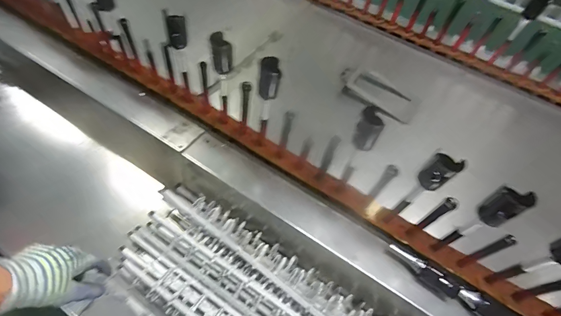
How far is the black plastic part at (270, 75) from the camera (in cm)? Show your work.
Edge pixels: (272, 56), (269, 100)
Actual size ≈ 7.7 cm
Size in pixels = √((272 - 269)² + (100 - 56)²) = 44 px
Focal length ≈ 320 px
Depth = focal length · actual size / size in pixels = 320 · 7.7 / 44 = 56.0 cm
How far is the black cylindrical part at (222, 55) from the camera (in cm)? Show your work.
Edge pixels: (219, 31), (225, 74)
Actual size ≈ 8.1 cm
Size in pixels = √((225 - 219)² + (74 - 31)²) = 43 px
Depth = focal length · actual size / size in pixels = 320 · 8.1 / 43 = 60.3 cm
